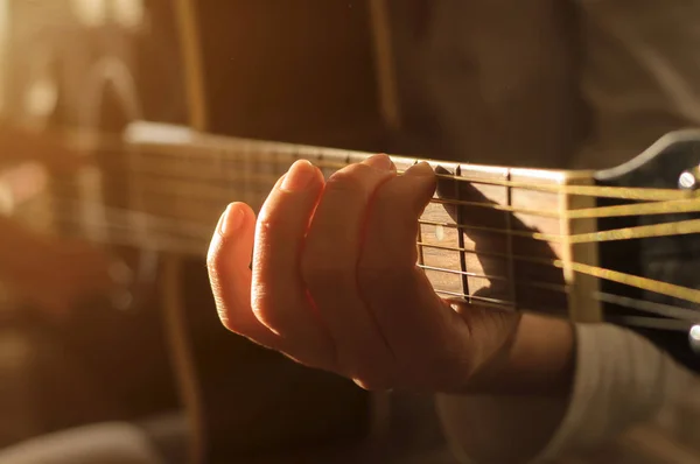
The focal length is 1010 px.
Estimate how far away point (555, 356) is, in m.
0.349
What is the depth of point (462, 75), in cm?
36.2
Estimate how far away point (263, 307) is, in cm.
36.6
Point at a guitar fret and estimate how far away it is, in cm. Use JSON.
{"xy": [461, 234], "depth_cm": 34.1}
